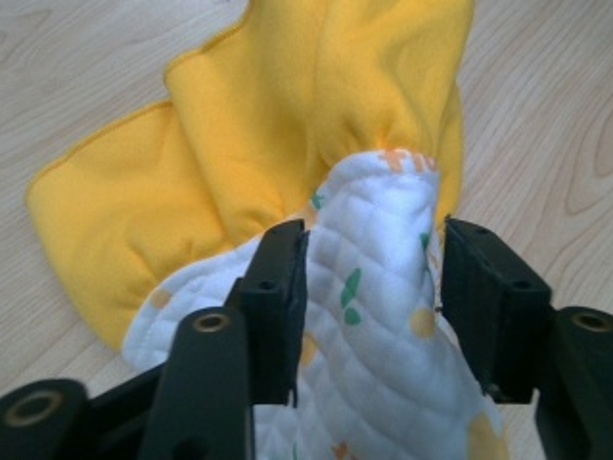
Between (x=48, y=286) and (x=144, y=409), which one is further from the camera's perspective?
(x=48, y=286)

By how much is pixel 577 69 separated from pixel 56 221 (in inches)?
10.20

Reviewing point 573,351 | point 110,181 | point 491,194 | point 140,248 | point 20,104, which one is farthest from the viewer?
point 20,104

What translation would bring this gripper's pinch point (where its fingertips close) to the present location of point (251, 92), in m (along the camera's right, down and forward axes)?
(-0.035, -0.054, 0.031)

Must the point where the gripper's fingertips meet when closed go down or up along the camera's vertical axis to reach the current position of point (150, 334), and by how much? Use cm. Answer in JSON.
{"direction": "down", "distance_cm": 2.5}

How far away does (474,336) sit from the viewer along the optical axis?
81 mm

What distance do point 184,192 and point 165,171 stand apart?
13mm

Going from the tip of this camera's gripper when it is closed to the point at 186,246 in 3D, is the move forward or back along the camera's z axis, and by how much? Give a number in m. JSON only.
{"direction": "forward", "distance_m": 0.020}

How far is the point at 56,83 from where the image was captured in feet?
0.702

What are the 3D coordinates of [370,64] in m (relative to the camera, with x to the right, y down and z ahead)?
(0.016, -0.040, 0.099)

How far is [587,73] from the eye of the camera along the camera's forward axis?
0.214 meters

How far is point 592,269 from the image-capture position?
0.174 m

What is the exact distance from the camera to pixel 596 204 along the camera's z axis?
0.185m

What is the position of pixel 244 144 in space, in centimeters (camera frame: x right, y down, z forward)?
(-2.1, -2.9, 14.3)

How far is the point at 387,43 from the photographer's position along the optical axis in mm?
93

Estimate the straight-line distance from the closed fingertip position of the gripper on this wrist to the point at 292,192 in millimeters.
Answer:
32

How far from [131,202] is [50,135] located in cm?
8.1

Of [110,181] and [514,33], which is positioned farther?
[514,33]

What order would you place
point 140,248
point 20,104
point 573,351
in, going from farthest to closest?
point 20,104, point 140,248, point 573,351

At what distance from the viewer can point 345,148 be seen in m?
0.092

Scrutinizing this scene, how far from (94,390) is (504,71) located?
0.241 m

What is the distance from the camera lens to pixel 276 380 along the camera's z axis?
7.4cm

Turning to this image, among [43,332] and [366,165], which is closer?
[366,165]

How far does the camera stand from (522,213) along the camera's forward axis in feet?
0.604

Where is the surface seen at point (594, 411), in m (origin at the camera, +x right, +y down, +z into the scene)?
(0.037, 0.023, 0.050)

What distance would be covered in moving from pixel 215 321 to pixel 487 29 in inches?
9.15

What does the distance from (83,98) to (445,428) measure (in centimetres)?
21.7
